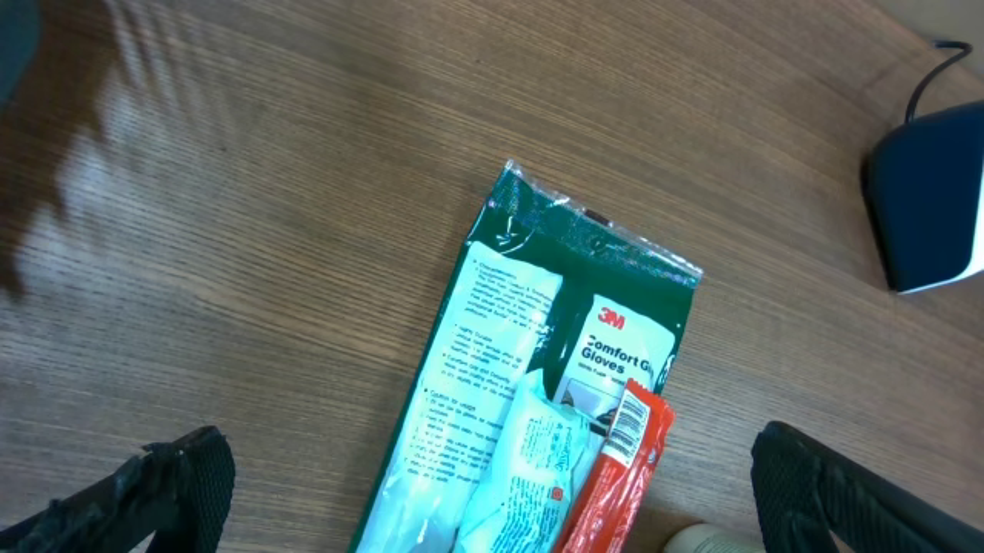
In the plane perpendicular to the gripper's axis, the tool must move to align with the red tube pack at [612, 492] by 2.1 in to the right and 4.3 in down.
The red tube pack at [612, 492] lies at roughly 8.6 in from the camera.
